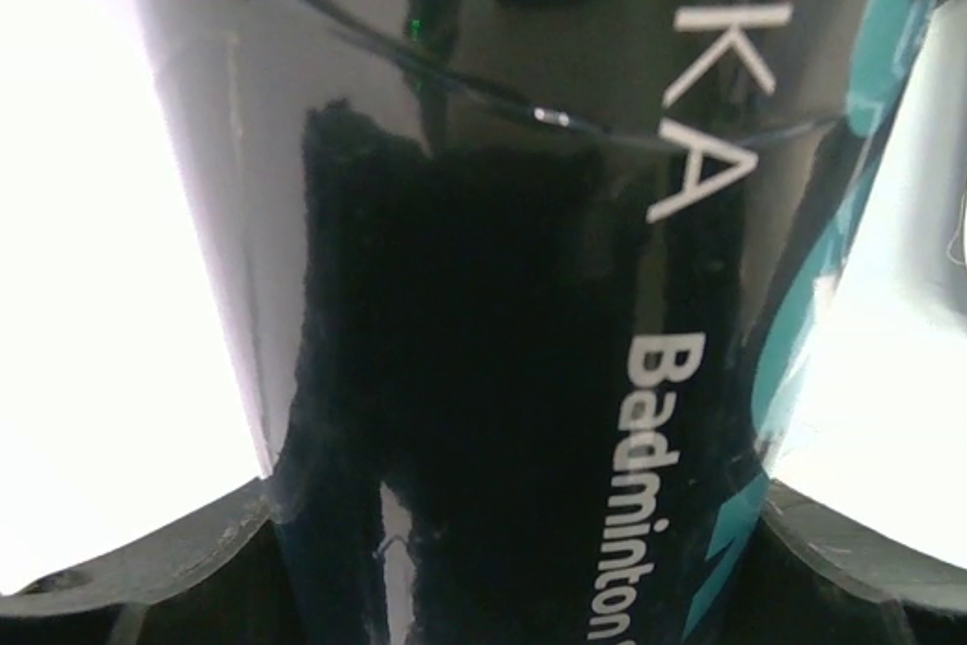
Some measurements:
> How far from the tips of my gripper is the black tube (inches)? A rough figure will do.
About 4 inches
